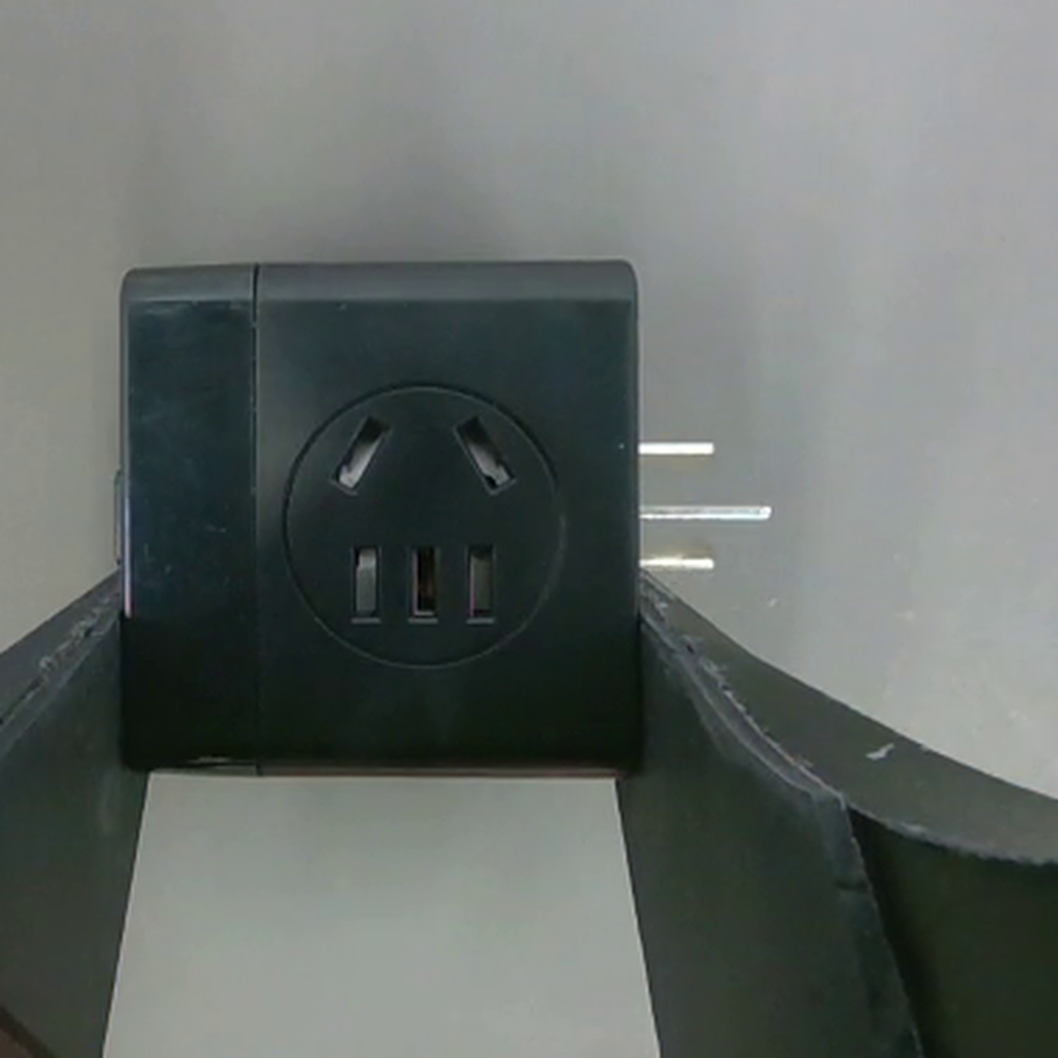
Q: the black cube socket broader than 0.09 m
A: nope
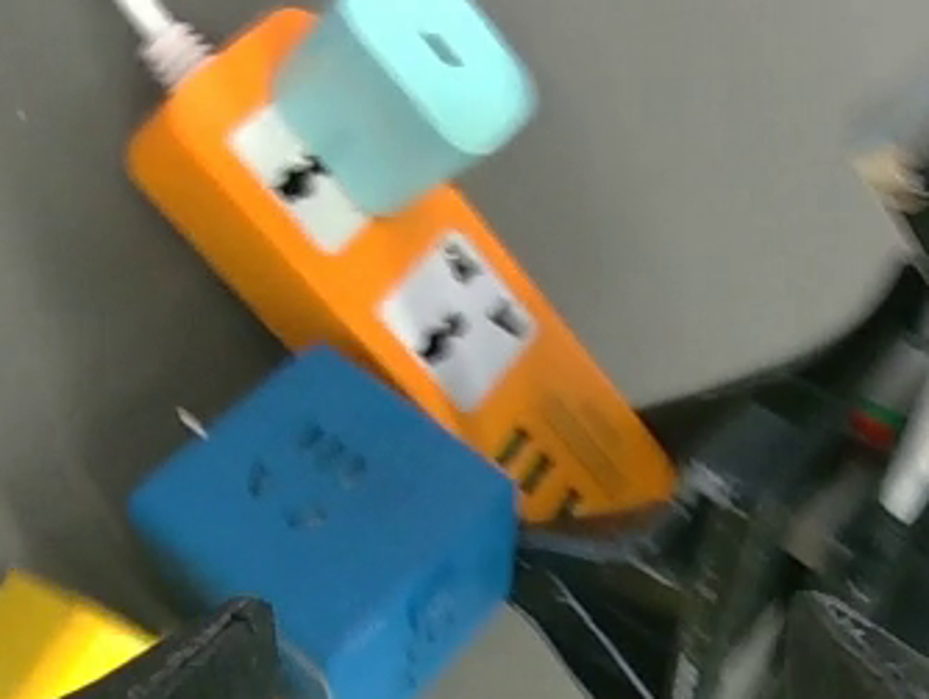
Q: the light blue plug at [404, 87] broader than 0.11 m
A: nope
